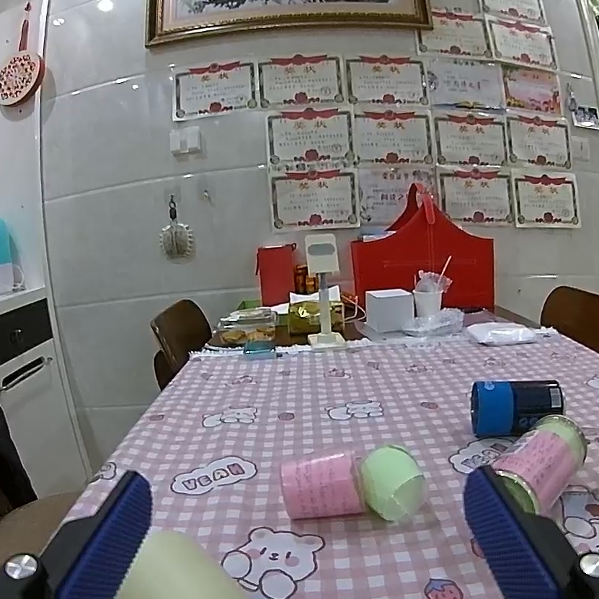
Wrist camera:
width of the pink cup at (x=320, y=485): 63mm
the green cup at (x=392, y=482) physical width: 54mm
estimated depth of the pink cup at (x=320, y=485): 365mm
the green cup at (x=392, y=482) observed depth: 356mm
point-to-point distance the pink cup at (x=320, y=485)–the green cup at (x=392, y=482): 61mm
